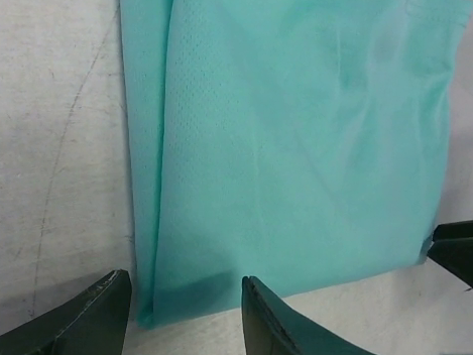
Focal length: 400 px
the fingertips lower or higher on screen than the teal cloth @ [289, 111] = Lower.
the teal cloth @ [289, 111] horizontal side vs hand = Right.
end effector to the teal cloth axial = 7.7 centimeters.
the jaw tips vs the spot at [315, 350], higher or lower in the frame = Higher.
